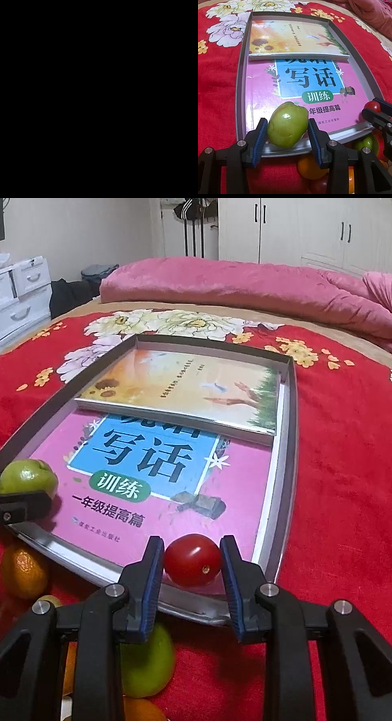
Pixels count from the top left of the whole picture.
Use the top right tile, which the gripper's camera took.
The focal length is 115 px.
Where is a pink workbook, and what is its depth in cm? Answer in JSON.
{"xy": [306, 92], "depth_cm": 16.9}
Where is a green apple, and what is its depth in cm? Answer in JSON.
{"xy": [287, 127], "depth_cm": 9.9}
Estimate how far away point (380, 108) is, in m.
0.137
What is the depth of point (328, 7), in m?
0.371
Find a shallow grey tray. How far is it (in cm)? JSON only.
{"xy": [239, 83], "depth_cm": 13.2}
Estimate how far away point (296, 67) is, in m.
0.189
